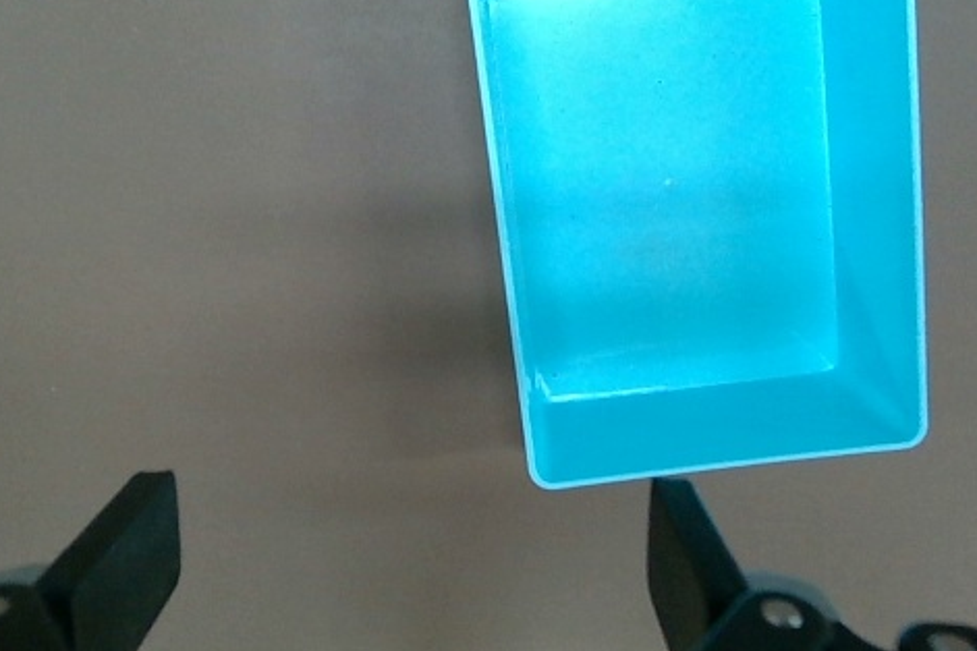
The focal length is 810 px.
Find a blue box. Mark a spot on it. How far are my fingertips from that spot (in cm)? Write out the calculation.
Where the fingertips would meet: pixel (420, 498), depth ≈ 16.4 cm
Blue box: pixel (702, 115), depth ≈ 54.1 cm
Ahead = object depth - fingertip depth = 54.1 - 16.4 = 37.7 cm
Right of the fingertips ≈ 16.5 cm
Down from the fingertips ≈ -12.1 cm
Total distance = √(ahead² + right² + down²) = √(37.7² + 16.5² + (-12.1)²) = 42.9 cm
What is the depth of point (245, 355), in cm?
57.5
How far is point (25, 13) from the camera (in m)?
0.534
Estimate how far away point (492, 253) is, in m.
0.559
